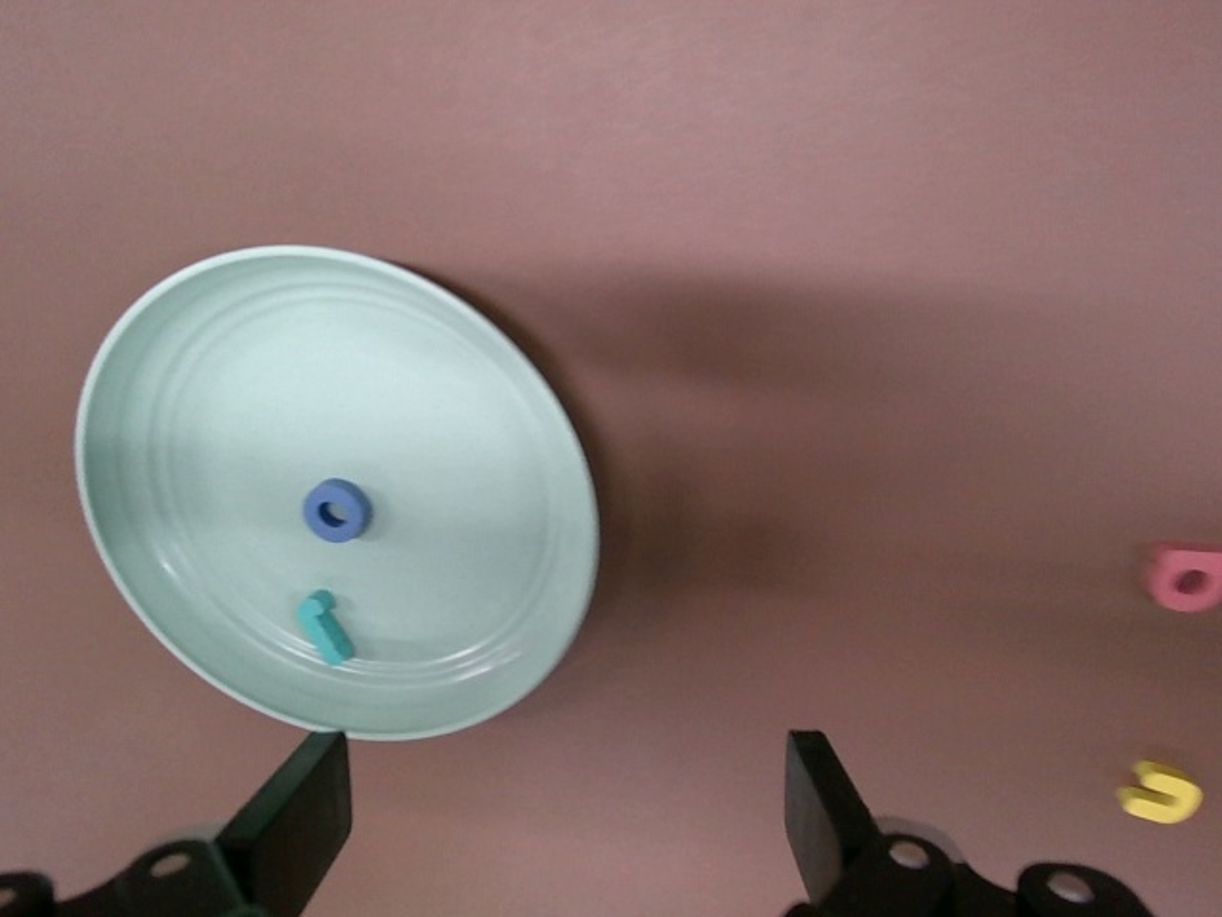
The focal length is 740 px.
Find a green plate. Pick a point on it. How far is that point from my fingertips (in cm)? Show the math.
Where the fingertips would meet: at (570, 746), depth ~ 16.4 cm
Green plate: at (487, 365), depth ~ 26.5 cm
Forward = object depth - fingertip depth = 26.5 - 16.4 = 10.1 cm
Right of the fingertips ~ -3.6 cm
Down from the fingertips ~ -9.8 cm
Total distance = sqrt(forward**2 + right**2 + down**2) = sqrt(10.1**2 + (-3.6)**2 + (-9.8)**2) = 14.5 cm
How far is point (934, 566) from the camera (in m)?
0.283
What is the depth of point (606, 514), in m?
0.289
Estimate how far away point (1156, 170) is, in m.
0.229
